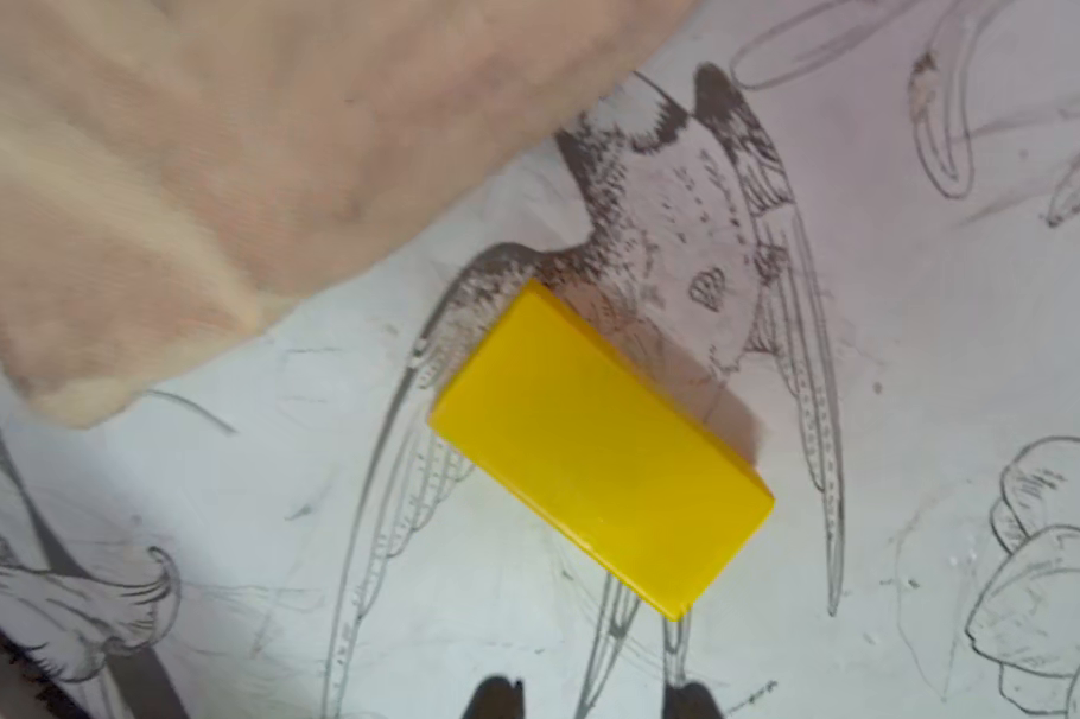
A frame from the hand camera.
Looking at this picture, how long is the yellow rectangular block at (545,411)?
Answer:
6.0 centimetres
6.6 centimetres of clearance, enough for the yellow rectangular block at (545,411)? Reply YES or NO.
Answer:
YES
